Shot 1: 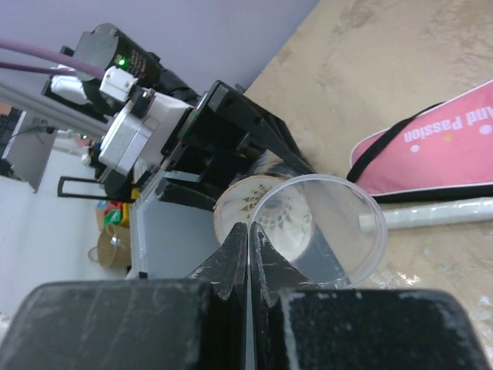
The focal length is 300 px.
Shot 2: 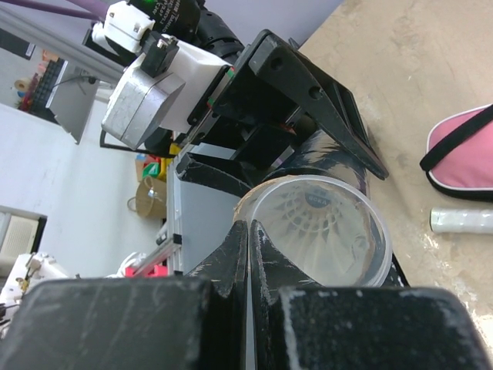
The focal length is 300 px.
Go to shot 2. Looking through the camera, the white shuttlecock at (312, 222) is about 17.9 centimetres away.
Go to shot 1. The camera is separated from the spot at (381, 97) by 49.7 centimetres.
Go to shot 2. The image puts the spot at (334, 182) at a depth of 16.7 centimetres.
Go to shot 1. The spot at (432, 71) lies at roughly 44.7 centimetres from the camera.
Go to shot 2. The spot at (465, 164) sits 34.2 centimetres from the camera.
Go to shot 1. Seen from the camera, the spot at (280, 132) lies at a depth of 29.7 centimetres.
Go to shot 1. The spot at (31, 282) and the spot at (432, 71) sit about 252.7 centimetres from each other.
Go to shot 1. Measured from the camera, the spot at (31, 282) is 204.6 centimetres away.
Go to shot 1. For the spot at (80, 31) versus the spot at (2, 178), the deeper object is the spot at (2, 178).
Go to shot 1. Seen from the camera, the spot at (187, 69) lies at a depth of 76.5 centimetres.
